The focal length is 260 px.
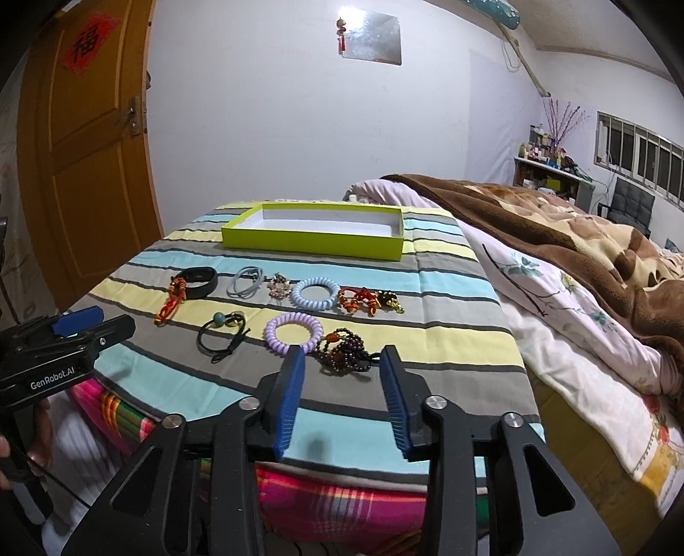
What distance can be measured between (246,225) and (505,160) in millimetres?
2303

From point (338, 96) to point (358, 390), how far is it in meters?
1.522

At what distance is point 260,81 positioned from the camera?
101.2cm

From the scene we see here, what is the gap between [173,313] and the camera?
0.825 ft

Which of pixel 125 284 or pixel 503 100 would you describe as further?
pixel 503 100

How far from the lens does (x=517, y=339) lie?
0.388 m

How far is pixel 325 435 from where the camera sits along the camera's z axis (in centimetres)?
14.7

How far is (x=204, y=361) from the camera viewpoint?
19.6cm

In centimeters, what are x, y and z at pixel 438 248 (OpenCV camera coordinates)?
(14.7, -5.7, 37.1)

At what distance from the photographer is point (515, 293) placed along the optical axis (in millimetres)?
432

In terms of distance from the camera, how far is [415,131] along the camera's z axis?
1434mm

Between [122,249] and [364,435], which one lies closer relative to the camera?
[364,435]

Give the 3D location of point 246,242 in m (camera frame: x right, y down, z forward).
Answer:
(-0.141, -0.068, 0.377)

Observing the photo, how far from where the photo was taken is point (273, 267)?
335 mm

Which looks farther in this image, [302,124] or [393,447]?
[302,124]

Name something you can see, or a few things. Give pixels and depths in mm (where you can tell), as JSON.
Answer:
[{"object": "blue coil tie", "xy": [314, 293]}, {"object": "brown blanket", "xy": [555, 223], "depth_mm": 607}, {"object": "red-gold charm", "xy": [360, 300], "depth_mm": 265}, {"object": "purple coil tie", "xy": [292, 332]}, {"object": "brown bead bracelet", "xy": [346, 355]}, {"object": "shallow lime-green box", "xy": [312, 248], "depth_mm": 361}]

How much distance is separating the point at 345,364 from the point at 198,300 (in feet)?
0.625

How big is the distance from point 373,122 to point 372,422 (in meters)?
1.593
